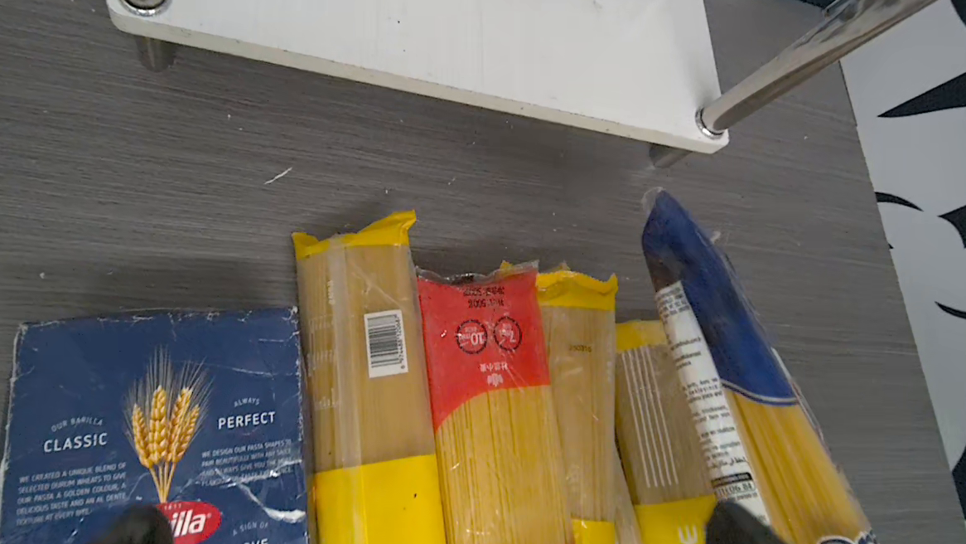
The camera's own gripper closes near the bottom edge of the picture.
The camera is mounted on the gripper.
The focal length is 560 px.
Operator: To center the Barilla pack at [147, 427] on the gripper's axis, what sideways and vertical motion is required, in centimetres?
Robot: Left: 13.7 cm, down: 11.9 cm.
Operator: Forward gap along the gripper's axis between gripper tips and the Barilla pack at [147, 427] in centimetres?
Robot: ~14.0 cm.
